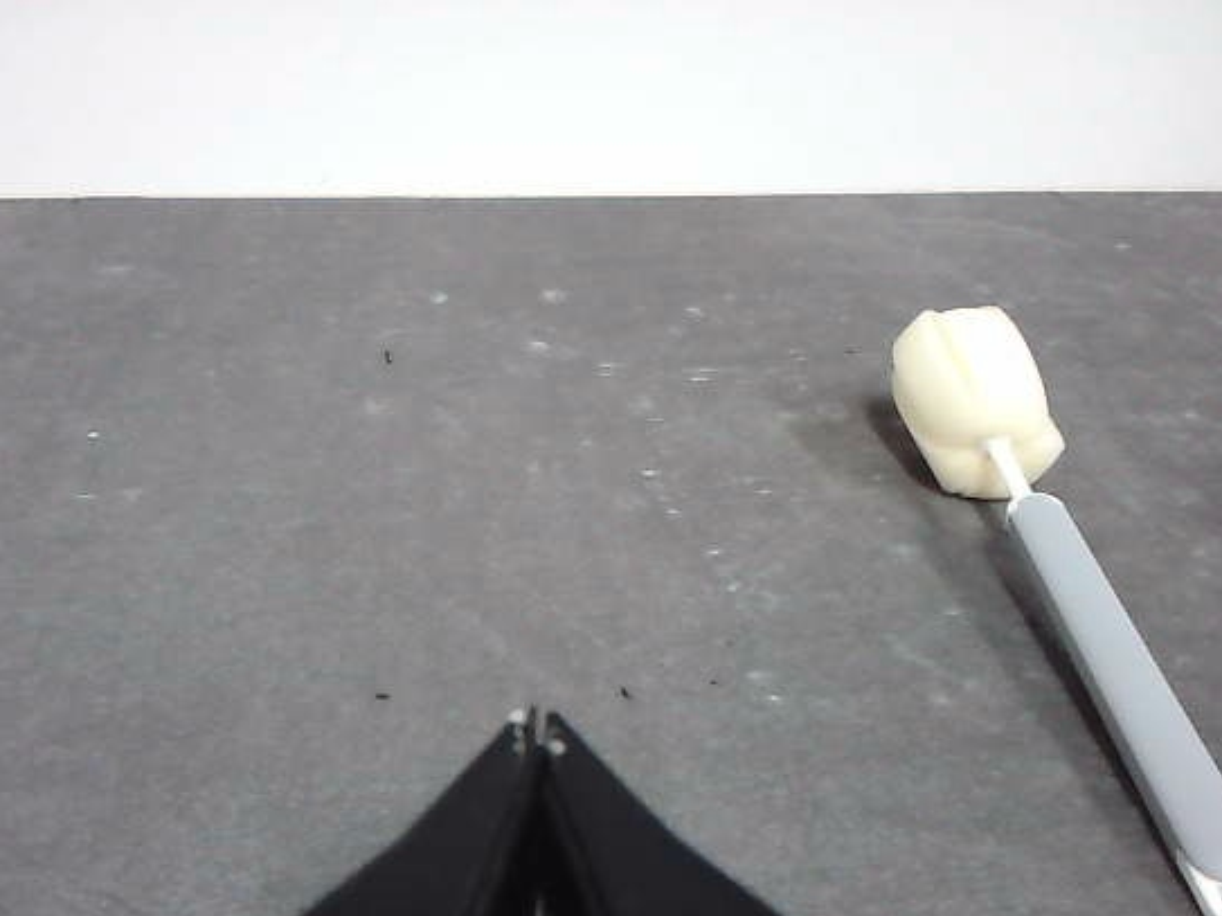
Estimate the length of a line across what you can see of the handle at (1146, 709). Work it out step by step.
Actual size ~ 1.9 cm
Edge pixels: (1110, 728), (1172, 696)
Apparent size = sqrt((1172 - 1110)**2 + (728 - 696)**2) = 70 px
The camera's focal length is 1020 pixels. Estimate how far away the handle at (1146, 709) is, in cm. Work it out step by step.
Distance from the camera = focal length * actual size / apparent size = 1020 * 1.9 / 70 = 27.7 cm
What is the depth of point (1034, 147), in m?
0.77
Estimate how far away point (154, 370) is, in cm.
48.9
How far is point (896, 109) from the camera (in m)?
0.74
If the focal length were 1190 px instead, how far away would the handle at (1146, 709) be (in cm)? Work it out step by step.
Distance from the camera = focal length * actual size / apparent size = 1190 * 1.9 / 70 = 32.3 cm
